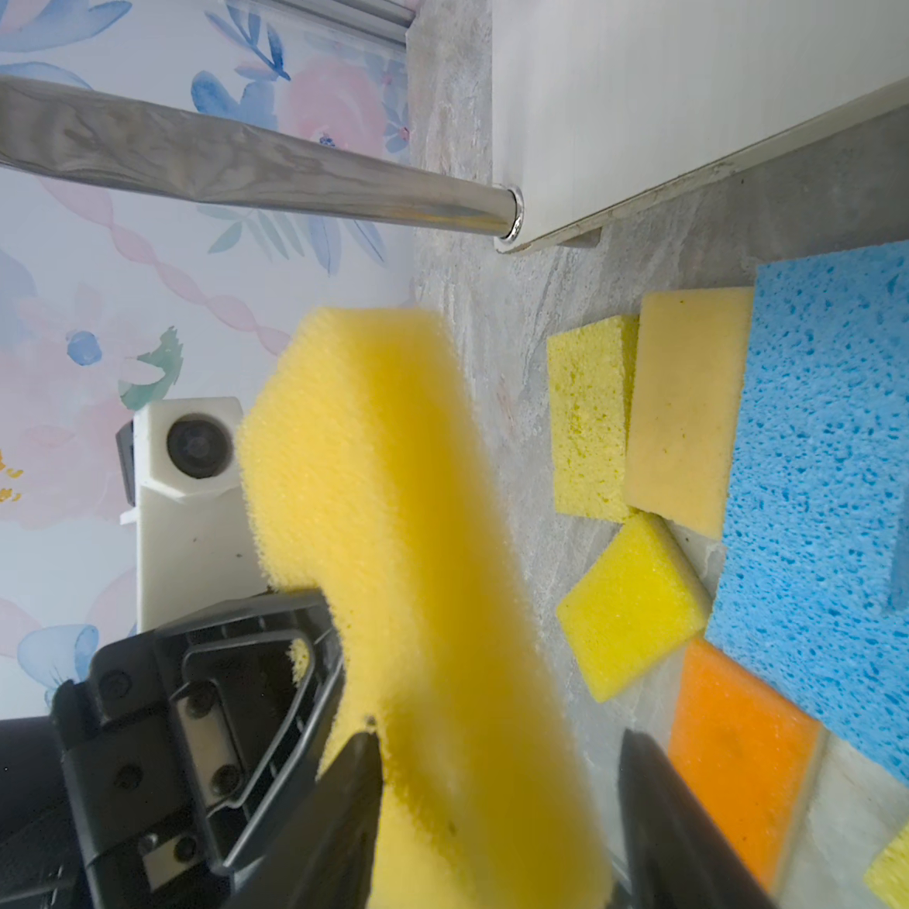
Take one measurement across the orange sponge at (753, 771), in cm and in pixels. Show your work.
True size ≈ 7.0 cm
Edges: (671, 744), (809, 790)
Size in pixels = sqrt((809 - 671)^2 + (790 - 744)^2) = 145 px
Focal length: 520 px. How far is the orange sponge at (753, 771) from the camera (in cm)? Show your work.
Depth = focal length * true size / size in pixels = 520 * 7.0 / 145 = 25.1 cm
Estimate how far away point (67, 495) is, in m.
0.503
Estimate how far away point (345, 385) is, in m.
0.099
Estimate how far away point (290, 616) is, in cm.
12.7
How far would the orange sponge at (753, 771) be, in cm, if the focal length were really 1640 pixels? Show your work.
Depth = focal length * true size / size in pixels = 1640 * 7.0 / 145 = 79.2 cm
